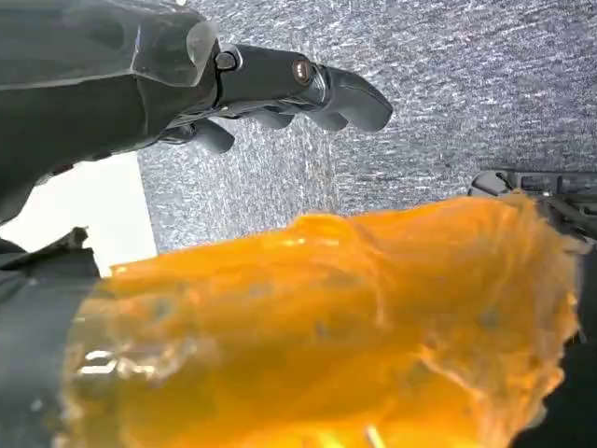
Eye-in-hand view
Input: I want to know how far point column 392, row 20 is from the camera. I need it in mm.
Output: That's 574mm.
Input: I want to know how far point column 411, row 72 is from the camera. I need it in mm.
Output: The camera is 574mm from point column 411, row 72.
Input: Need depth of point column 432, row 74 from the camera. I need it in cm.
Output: About 55.6cm.
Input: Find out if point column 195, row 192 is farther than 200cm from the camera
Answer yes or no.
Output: no
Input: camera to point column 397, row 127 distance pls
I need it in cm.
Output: The depth is 61.0cm.
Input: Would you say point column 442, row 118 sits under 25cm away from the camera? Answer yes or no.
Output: no
